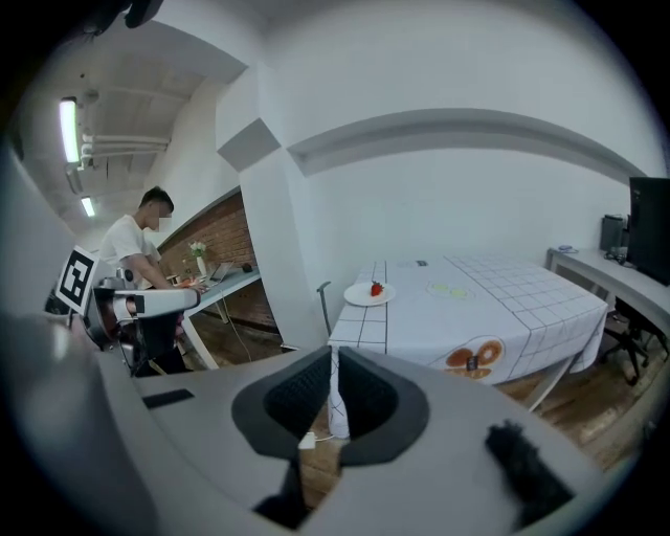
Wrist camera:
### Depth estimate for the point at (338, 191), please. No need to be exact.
~84 centimetres

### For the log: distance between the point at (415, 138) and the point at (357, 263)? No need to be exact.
~75 centimetres

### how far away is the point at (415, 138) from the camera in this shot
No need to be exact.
~60 centimetres

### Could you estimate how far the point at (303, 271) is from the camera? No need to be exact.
~91 centimetres

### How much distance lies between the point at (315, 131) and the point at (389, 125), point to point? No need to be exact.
~37 centimetres

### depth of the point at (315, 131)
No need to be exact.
~65 centimetres

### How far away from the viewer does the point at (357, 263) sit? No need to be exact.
~95 centimetres

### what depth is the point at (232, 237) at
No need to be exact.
~134 centimetres

